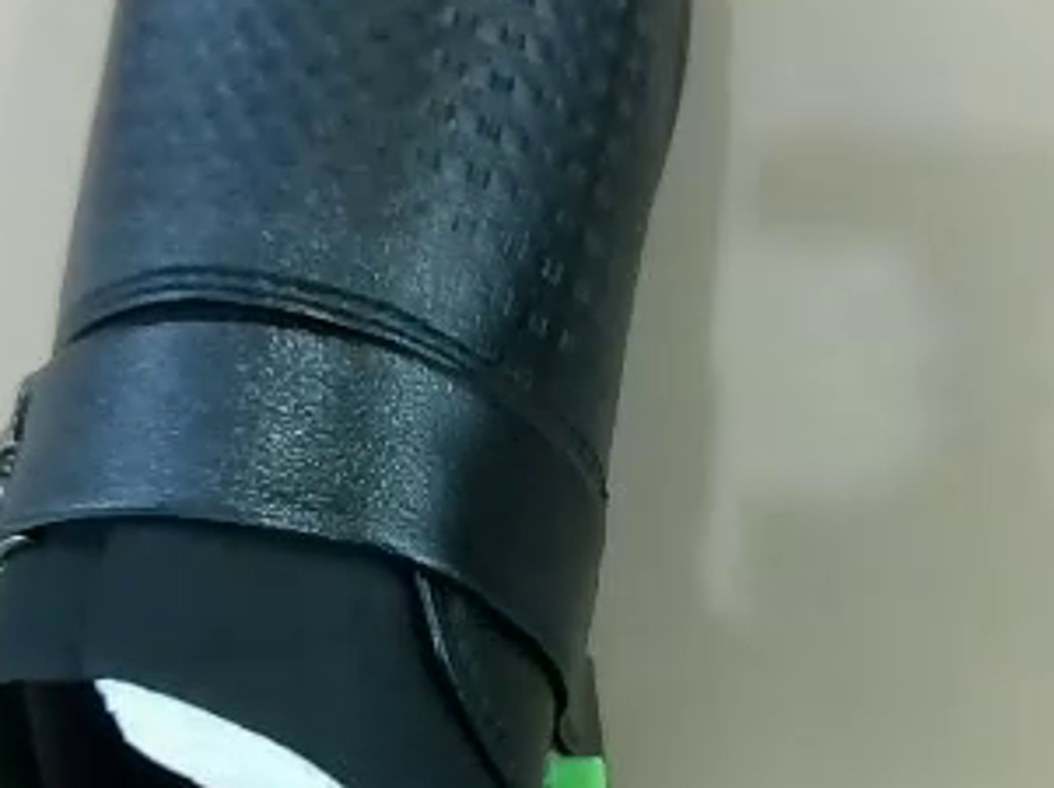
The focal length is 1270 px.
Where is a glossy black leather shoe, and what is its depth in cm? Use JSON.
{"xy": [299, 488], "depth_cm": 11.1}
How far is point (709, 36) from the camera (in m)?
0.20
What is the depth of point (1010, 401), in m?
0.20
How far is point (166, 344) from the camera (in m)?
0.12
